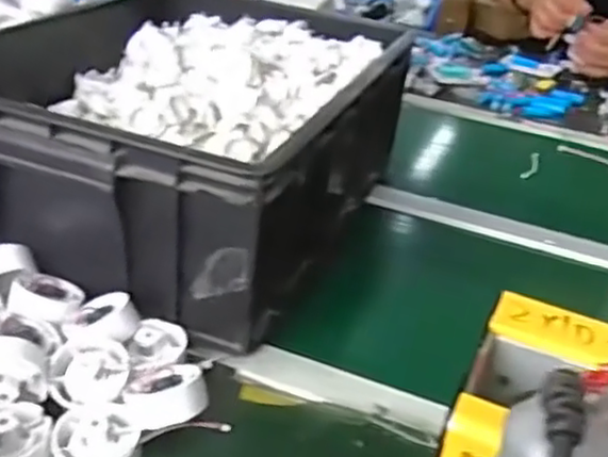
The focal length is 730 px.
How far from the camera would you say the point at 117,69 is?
84.0 cm

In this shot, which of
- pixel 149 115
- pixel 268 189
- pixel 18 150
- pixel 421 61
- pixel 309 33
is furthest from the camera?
pixel 421 61

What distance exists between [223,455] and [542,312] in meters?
0.234

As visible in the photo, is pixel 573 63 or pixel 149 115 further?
pixel 573 63

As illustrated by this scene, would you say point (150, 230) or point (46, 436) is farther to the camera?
point (150, 230)

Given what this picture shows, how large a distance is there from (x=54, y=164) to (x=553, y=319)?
1.218 ft

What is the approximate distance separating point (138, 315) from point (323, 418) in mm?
164

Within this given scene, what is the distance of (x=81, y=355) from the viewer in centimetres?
51.8

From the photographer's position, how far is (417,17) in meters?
2.153

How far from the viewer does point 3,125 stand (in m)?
0.555

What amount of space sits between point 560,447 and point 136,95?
1.978ft

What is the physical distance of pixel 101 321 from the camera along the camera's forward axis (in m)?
0.558

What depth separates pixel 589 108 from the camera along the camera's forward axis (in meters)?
1.207

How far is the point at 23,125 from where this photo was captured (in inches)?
21.44

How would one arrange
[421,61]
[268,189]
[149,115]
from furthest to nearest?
[421,61] > [149,115] > [268,189]

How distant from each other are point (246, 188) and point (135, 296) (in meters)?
0.141

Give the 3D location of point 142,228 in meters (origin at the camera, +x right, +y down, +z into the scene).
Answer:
(-0.122, 0.000, 0.551)

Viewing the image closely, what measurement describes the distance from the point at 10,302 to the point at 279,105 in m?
0.326

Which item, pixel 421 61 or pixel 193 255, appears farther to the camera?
pixel 421 61

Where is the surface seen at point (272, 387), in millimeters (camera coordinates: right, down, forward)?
(-25, 121, 559)

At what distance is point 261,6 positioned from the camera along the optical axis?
964 mm

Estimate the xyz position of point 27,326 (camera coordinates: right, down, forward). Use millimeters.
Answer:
(-206, 73, 544)

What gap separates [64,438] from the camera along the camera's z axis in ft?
1.555
